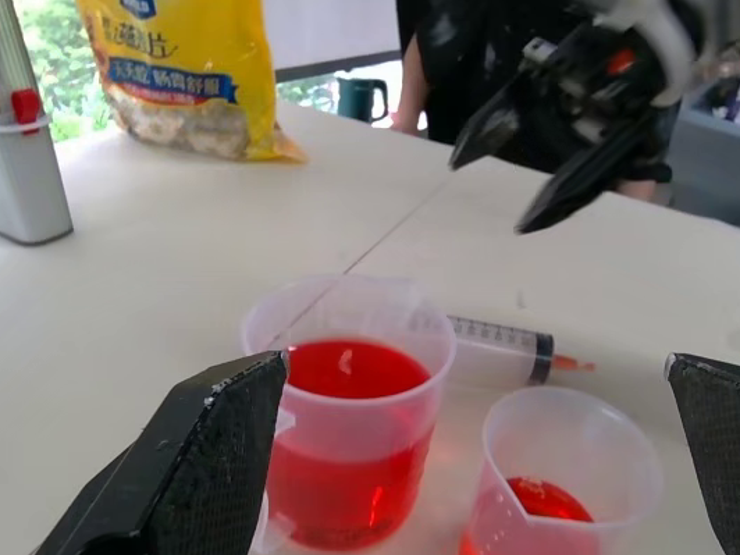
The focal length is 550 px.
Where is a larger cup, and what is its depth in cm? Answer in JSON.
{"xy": [570, 477], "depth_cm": 27.2}
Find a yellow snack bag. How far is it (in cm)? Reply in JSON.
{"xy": [188, 77], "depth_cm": 53.6}
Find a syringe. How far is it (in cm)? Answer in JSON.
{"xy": [500, 356], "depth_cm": 37.1}
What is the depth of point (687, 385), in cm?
9.4
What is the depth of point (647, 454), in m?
0.236
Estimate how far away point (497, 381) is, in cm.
38.0
